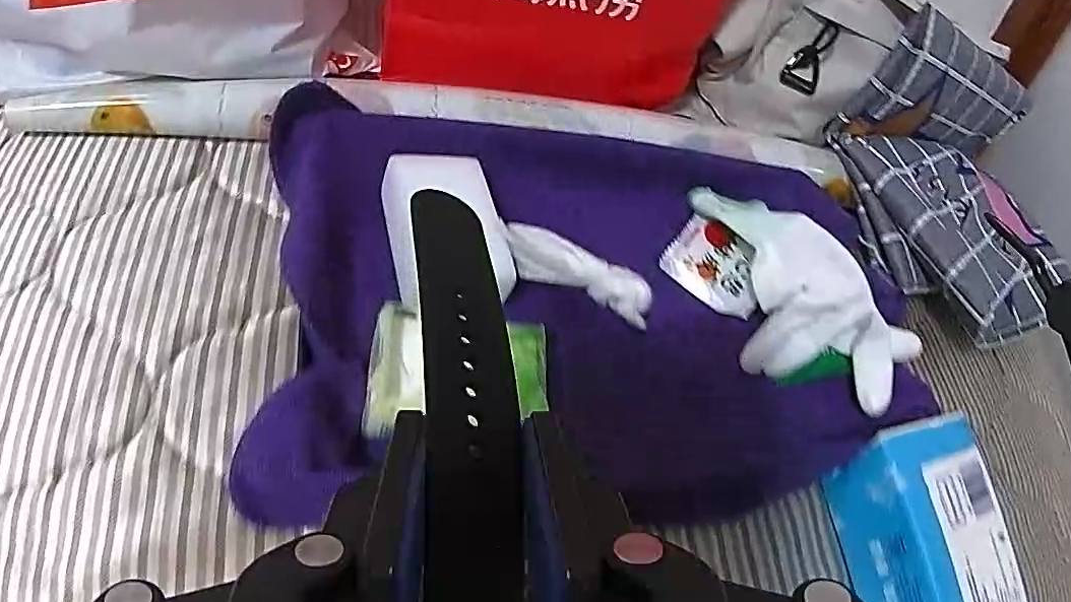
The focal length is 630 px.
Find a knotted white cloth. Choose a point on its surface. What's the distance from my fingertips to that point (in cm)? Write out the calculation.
Where the fingertips would meet: at (473, 433), depth ≈ 13.1 cm
Knotted white cloth: at (586, 273), depth ≈ 31.3 cm
Forward = object depth - fingertip depth = 31.3 - 13.1 = 18.2 cm
Right of the fingertips ≈ 5.7 cm
Down from the fingertips ≈ -3.3 cm
Straight-line distance = √(forward² + right² + down²) = √(18.2² + 5.7² + (-3.3)²) = 19.4 cm
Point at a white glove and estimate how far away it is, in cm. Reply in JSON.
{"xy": [810, 319], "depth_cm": 29.9}
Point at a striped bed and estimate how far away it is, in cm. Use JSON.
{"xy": [58, 380], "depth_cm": 23.9}
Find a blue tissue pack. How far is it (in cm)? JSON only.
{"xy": [932, 542], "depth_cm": 21.0}
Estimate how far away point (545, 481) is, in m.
0.09
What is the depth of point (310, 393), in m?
0.23
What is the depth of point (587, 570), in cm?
7.3
